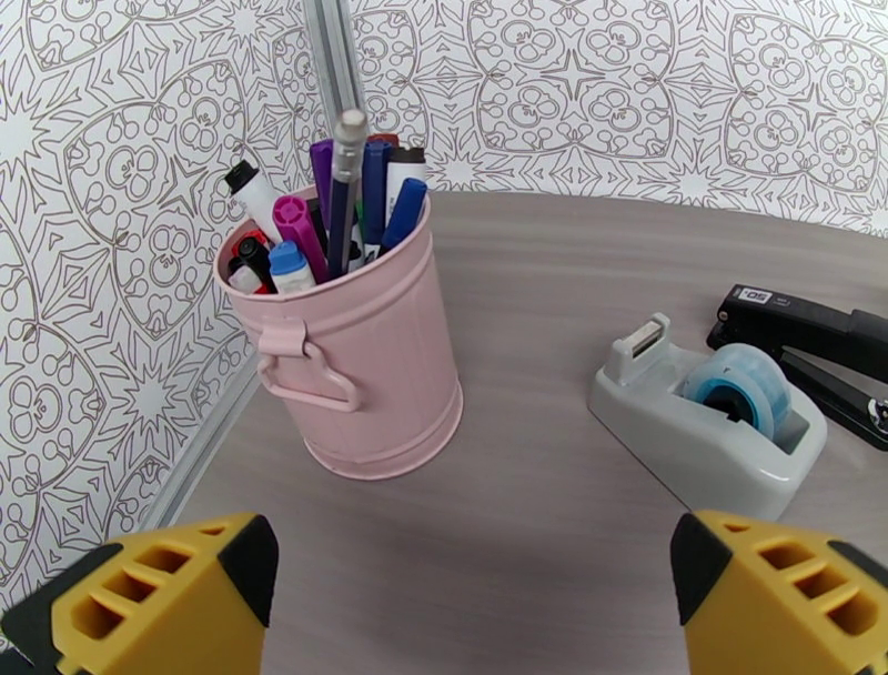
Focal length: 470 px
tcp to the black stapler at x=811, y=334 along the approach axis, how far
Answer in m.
Around 0.115 meters forward.
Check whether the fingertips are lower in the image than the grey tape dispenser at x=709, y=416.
Yes.
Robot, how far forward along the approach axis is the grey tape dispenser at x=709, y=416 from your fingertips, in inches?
Around 2.9 inches forward.
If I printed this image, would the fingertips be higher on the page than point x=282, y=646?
Yes.
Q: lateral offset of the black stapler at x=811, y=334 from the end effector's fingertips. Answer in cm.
Roughly 19.1 centimeters to the right.
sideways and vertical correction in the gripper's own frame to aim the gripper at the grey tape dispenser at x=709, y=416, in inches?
It's 4.0 inches to the right and 1.0 inches down.
